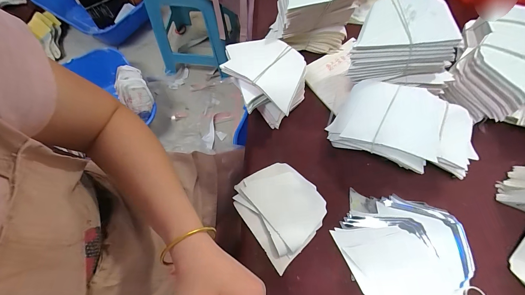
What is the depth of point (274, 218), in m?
0.36
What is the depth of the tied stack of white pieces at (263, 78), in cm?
40.8
